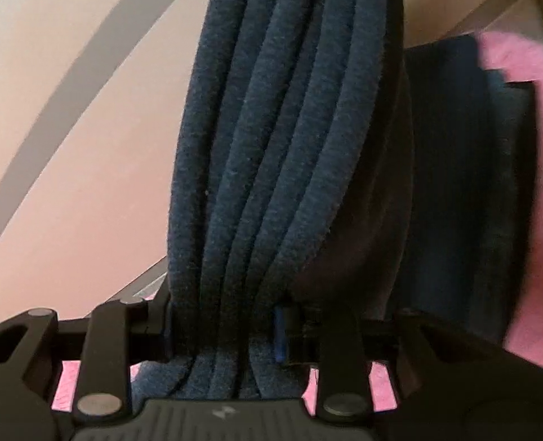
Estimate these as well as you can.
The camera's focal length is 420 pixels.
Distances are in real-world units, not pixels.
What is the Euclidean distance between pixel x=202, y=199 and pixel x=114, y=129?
around 17.9 inches

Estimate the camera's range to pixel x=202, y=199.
around 4.2 inches

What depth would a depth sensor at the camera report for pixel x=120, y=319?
around 3.7 inches

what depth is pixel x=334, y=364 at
around 3.1 inches

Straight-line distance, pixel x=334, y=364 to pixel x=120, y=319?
around 2.0 inches

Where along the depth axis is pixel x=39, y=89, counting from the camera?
around 17.1 inches

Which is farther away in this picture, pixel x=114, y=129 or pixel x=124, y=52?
pixel x=114, y=129

